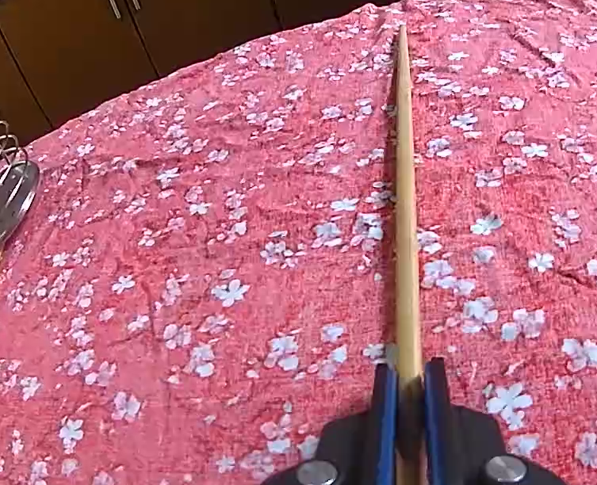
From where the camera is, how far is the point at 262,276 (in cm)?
16.6

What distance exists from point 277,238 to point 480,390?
9.1cm

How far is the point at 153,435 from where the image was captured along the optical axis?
13.7 cm

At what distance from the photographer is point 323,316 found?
14.7 cm

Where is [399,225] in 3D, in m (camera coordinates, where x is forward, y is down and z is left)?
(0.156, -0.006, -0.033)

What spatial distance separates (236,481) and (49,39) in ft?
4.487

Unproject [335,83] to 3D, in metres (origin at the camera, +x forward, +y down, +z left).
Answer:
(0.243, -0.082, -0.017)

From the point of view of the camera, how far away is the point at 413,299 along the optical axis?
0.445 ft

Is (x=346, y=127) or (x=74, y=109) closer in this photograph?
(x=346, y=127)

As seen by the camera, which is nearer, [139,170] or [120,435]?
[120,435]

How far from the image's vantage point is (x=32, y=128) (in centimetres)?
129.4

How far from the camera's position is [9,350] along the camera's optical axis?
184 millimetres

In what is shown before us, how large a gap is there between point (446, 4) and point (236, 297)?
24.6cm

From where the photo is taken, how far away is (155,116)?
27.9cm

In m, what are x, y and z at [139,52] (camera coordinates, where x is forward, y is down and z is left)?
(1.231, -0.514, 0.459)

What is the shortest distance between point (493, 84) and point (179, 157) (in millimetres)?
156

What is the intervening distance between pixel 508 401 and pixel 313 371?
55mm

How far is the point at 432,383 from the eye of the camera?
102 millimetres

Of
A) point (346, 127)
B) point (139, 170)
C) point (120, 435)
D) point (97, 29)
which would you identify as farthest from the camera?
point (97, 29)

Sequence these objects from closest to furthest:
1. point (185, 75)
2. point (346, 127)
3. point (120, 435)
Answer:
point (120, 435)
point (346, 127)
point (185, 75)

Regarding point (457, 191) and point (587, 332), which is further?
point (457, 191)

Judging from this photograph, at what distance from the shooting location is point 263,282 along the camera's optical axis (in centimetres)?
16.5

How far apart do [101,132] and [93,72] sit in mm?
1127
